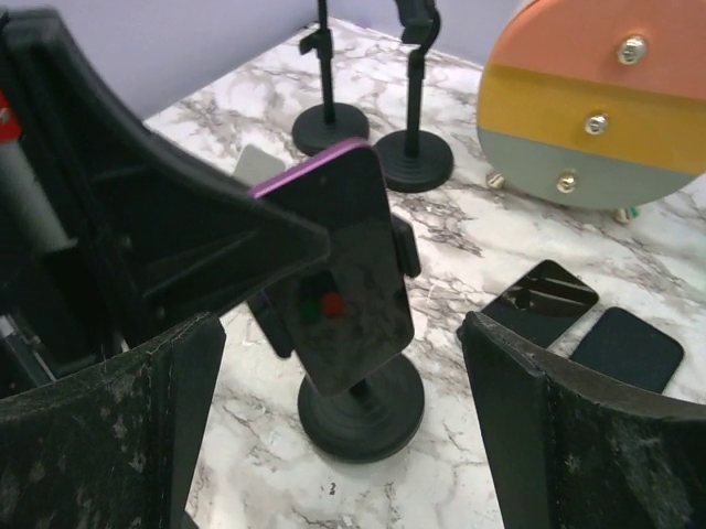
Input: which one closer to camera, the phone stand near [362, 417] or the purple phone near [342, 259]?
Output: The purple phone.
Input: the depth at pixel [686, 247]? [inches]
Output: 18.8 in.
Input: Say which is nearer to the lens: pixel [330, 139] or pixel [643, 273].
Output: Pixel [643, 273].
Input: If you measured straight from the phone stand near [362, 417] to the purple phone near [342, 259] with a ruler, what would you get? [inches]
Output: 8.0 in.
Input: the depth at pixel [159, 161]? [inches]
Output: 4.8 in.
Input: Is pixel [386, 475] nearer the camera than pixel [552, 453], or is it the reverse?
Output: Pixel [552, 453].
